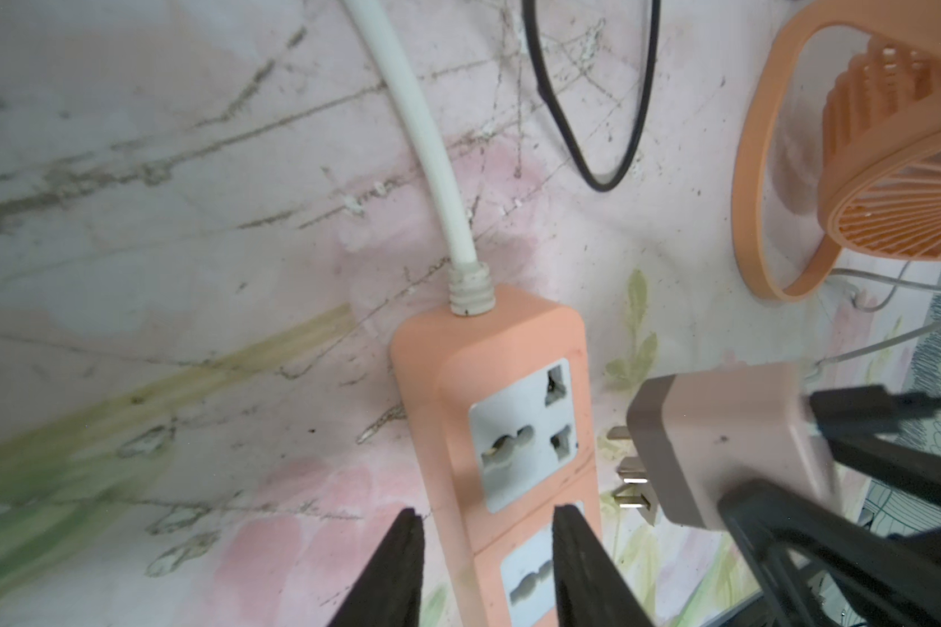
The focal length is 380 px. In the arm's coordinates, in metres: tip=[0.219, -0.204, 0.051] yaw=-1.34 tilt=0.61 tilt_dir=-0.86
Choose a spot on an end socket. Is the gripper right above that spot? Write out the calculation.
End socket: at (523, 435)
Where the gripper would land: (474, 510)
Error right in the picture ≈ 0.018 m
Error up in the picture ≈ 0.014 m
Picture right, in the arm's axes = (cos(yaw), sin(yaw)) = (cos(-1.34), sin(-1.34)) = (0.229, -0.973)
Picture up, in the arm's axes = (-sin(yaw), cos(yaw)) = (0.973, 0.229)
Move = error right × picture right + error up × picture up = 0.018 × (0.229, -0.973) + 0.014 × (0.973, 0.229) = (0.018, -0.014) m
Target = tip + move = (0.219, -0.204) + (0.018, -0.014) = (0.237, -0.218) m
Length of the move = √(0.018² + (-0.014)²) = 0.023 m
Lined up (within 0.02 m)? 0.023 ≥ 0.02, so no
